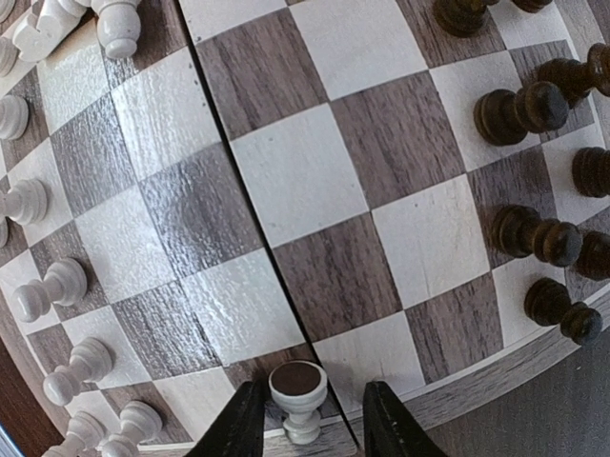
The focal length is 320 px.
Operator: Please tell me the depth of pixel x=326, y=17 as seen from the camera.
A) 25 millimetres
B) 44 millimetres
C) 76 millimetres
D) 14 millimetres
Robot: C)
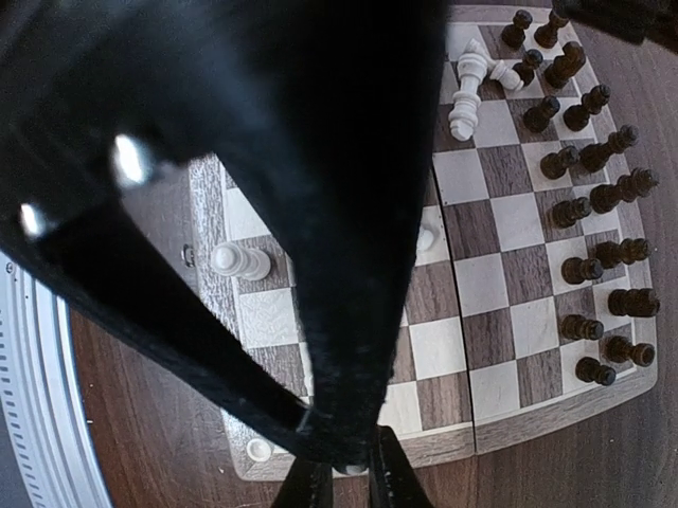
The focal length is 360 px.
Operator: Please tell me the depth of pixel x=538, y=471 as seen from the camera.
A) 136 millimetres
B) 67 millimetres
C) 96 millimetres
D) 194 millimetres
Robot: D)
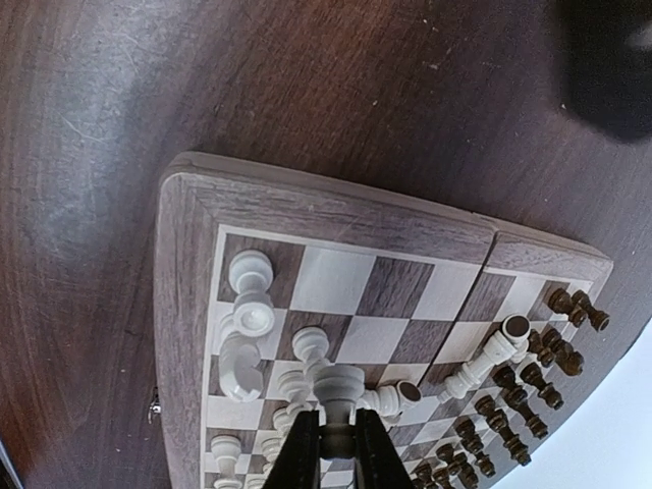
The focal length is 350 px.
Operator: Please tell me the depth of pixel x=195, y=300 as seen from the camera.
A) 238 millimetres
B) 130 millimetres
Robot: B)
